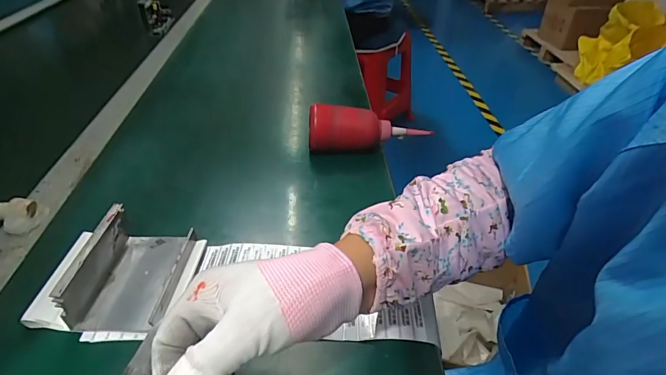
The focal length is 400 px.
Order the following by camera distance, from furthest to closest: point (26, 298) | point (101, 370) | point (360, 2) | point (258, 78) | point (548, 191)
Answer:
1. point (360, 2)
2. point (258, 78)
3. point (26, 298)
4. point (101, 370)
5. point (548, 191)

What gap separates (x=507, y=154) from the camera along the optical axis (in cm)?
32.5

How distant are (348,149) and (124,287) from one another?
0.325m

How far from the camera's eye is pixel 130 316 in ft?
1.164

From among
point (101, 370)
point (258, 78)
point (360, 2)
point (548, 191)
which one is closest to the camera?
point (548, 191)

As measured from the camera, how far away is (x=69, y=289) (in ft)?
1.086

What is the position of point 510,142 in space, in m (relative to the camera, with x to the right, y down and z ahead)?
(0.146, -0.037, 0.330)

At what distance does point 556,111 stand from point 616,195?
9.4 centimetres

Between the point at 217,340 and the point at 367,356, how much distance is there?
159mm

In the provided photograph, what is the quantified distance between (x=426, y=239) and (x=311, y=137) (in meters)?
0.320

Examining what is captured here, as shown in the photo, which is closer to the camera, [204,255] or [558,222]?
[558,222]

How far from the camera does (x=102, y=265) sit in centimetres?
37.9

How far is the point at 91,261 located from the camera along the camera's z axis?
36.1cm

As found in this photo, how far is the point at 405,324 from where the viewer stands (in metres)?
0.349

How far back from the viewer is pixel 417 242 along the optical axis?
267 millimetres

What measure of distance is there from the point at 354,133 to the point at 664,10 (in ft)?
7.840

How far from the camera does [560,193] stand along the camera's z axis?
0.263 m

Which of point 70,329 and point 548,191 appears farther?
point 70,329

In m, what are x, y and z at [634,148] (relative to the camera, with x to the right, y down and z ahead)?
(0.153, -0.020, 0.203)

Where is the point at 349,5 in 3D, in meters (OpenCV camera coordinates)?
(0.071, -0.786, 1.727)

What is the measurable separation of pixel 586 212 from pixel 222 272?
0.228m

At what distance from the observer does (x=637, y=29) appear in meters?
2.039
